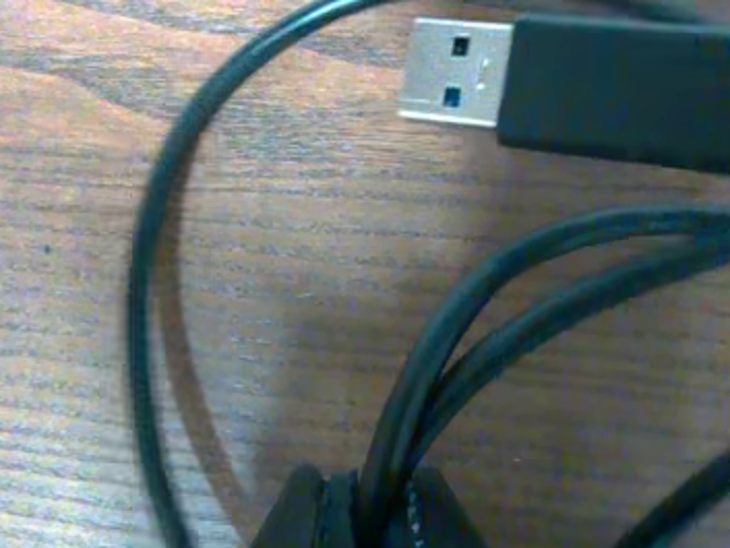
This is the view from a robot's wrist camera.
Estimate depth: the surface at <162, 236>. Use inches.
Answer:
I'd estimate 4.9 in.
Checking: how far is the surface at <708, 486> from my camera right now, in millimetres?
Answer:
Roughly 110 mm from the viewpoint.
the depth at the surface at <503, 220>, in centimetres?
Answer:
About 11.9 cm from the camera.
